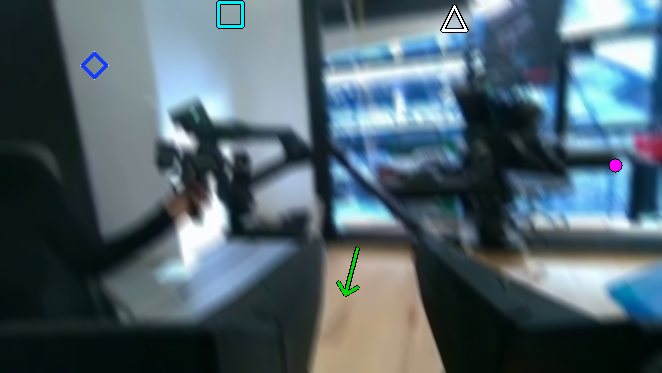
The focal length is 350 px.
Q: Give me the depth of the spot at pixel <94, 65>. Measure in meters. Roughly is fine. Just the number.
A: 2.4
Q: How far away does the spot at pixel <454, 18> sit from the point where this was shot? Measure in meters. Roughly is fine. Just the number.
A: 3.1
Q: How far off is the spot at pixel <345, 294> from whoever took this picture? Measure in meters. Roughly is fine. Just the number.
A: 0.6
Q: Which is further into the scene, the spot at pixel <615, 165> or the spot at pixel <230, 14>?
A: spot at pixel <230, 14>
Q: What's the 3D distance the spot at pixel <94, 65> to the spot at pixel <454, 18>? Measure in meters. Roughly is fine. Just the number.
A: 2.9
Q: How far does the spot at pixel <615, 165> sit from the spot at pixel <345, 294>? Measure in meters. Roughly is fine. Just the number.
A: 0.9
